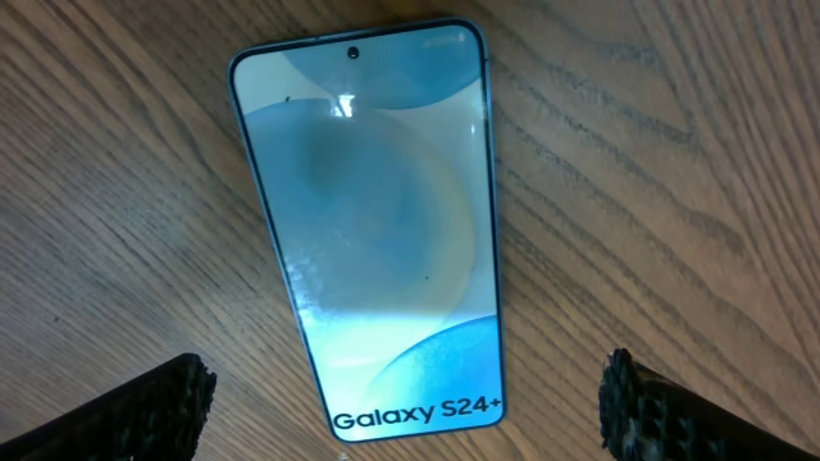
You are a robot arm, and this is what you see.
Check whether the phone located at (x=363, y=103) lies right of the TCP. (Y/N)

N

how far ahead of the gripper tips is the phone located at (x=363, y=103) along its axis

The gripper's remaining advance to be level with the phone located at (x=363, y=103) is 0.052 m.

